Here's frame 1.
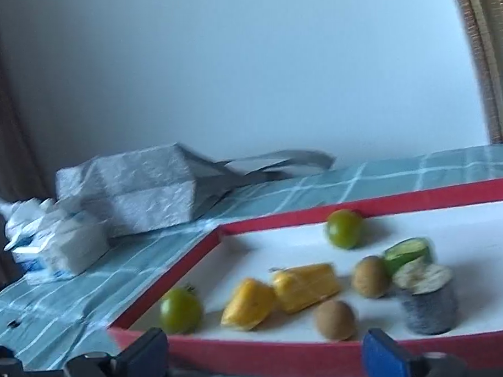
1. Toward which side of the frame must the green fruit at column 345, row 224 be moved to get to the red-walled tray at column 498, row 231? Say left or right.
Right.
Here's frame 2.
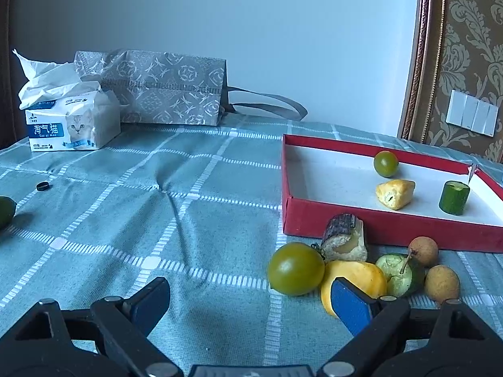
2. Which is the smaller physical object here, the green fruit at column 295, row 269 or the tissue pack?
The green fruit.
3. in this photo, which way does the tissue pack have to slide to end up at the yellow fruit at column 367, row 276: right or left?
Right.
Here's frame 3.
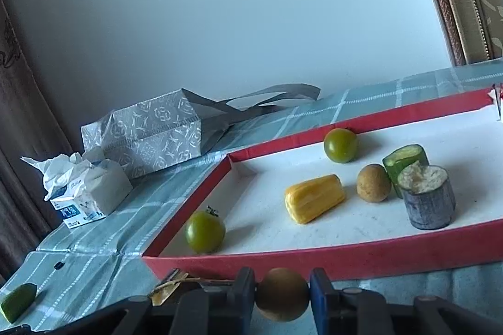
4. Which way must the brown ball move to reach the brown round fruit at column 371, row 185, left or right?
Right.
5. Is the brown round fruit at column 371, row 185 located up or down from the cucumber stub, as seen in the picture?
Up.
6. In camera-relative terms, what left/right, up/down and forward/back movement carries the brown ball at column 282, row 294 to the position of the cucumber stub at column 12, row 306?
35.8 centimeters to the left, 11.7 centimeters down and 21.5 centimeters forward.
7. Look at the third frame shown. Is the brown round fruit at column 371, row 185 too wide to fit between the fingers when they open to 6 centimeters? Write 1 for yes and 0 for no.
0
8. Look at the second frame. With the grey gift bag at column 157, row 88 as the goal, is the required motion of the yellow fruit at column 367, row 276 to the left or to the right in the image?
Left.
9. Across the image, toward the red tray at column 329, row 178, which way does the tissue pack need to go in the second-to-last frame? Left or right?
Right.
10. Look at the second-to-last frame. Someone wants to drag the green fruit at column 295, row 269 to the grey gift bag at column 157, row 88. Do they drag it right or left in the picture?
Left.
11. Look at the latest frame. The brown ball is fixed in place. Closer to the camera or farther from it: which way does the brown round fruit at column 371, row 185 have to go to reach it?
Closer.
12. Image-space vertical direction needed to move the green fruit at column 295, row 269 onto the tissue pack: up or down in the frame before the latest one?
Up.
